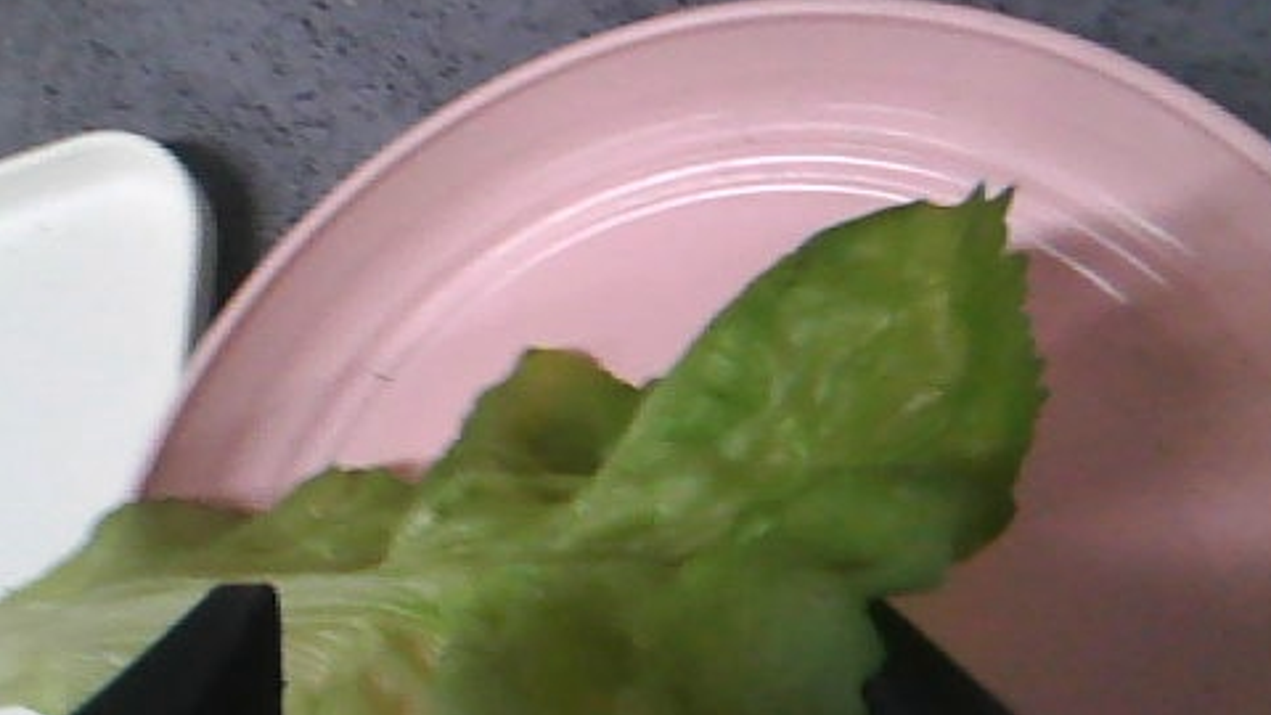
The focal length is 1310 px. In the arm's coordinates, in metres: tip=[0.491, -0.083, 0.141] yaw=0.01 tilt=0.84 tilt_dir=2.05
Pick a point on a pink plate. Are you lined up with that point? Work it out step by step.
Pink plate: pixel (1179, 607)
Going straight down, the gripper lands at: (544, 688)
Error right in the picture ~ 0.054 m
Error up in the picture ~ 0.017 m
Picture right, in the arm's axes = (cos(yaw), sin(yaw)) = (cos(0.01), sin(0.01)) = (1.000, 0.010)
Picture up, in the arm's axes = (-sin(yaw), cos(yaw)) = (-0.010, 1.000)
Move = error right * picture right + error up * picture up = 0.054 * (1.000, 0.010) + 0.017 * (-0.010, 1.000) = (0.054, 0.018) m
Goal = tip + move = (0.491, -0.083) + (0.054, 0.018) = (0.545, -0.065) m
Length of the move = sqrt(0.054**2 + 0.018**2) = 0.057 m
Lined up (within 0.02 m)? 0.057 >= 0.02, so no
